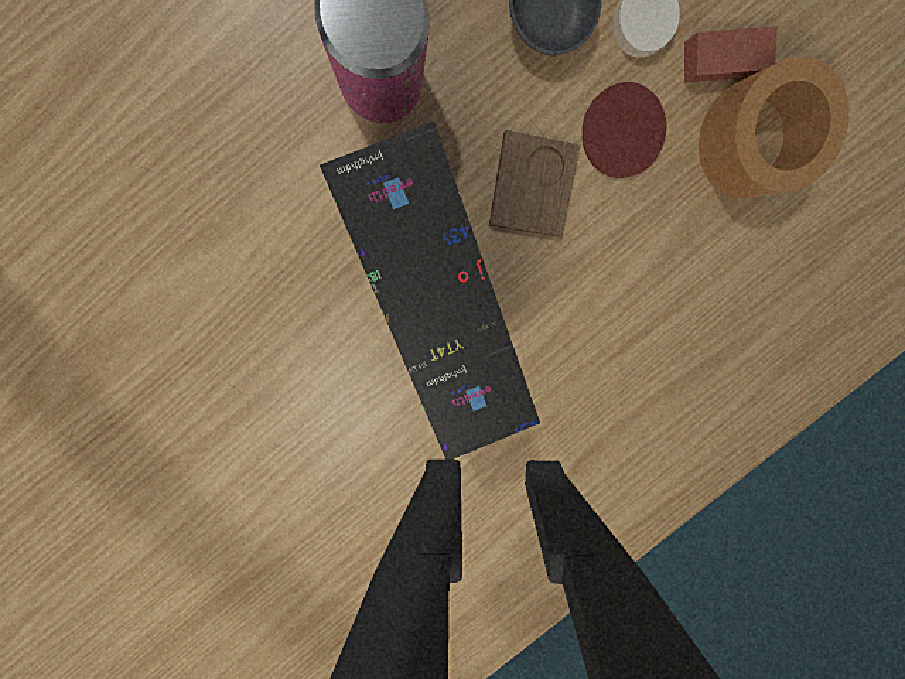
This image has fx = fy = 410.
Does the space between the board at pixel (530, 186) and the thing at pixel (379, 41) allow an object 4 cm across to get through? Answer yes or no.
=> Yes.
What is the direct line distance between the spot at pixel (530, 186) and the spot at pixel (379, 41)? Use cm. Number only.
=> 19
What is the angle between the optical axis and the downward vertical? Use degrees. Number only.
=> 14
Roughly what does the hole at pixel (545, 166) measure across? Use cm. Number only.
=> 4
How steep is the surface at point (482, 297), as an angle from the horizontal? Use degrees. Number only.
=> 0
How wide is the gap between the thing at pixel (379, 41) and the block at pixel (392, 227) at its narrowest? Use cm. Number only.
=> 5
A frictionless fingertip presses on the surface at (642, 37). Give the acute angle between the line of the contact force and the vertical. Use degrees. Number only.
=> 0
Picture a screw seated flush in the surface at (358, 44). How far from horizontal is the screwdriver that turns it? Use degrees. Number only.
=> 90
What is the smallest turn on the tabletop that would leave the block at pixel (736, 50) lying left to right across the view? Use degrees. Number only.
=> 7
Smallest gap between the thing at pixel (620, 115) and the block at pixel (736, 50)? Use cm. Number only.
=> 3
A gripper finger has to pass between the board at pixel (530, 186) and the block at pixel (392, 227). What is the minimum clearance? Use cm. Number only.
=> 5
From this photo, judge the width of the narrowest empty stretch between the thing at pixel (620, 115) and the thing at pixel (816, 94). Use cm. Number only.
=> 4
